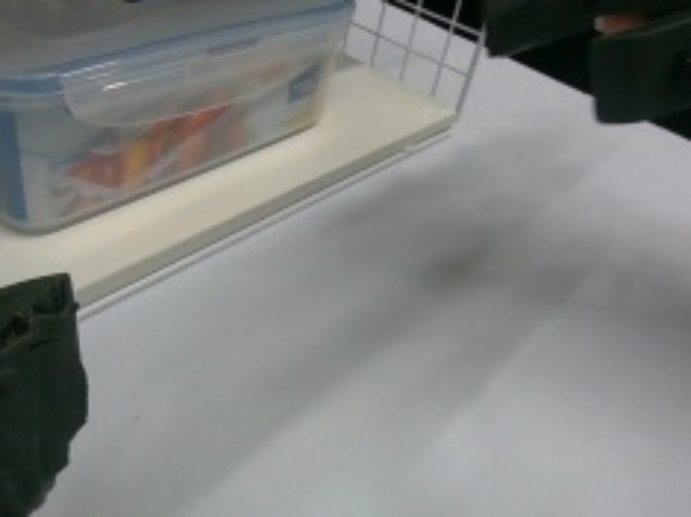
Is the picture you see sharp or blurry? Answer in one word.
Blurry
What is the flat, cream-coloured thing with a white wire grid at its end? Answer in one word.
Shelf
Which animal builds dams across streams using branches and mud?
The beaver
I'm trying to tell which is farther from the camera, the box near (80, 66) or point (601, 215).
Given the box near (80, 66) and point (601, 215), the farther one from the lens is point (601, 215).
Distance from the box near (80, 66) to point (130, 101) (mm)?
The 3D distance between point (130, 101) and the box near (80, 66) comes to 23 millimeters.
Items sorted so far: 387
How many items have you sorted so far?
387 items
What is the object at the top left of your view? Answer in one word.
Container
Can you measure point (601, 215) to point (419, 251) (mm)?
Point (419, 251) lies at a distance from point (601, 215) of about 132 millimeters.
